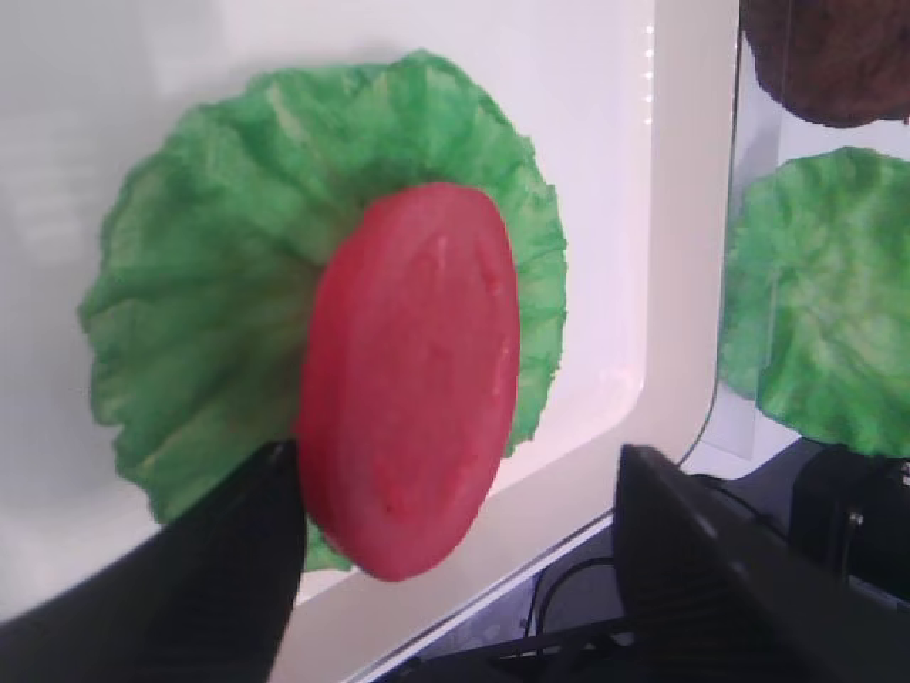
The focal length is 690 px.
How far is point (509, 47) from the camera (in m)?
0.184
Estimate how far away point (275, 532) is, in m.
0.102
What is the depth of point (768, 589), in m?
0.075
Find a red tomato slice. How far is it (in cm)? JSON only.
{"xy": [403, 444], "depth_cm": 12.3}
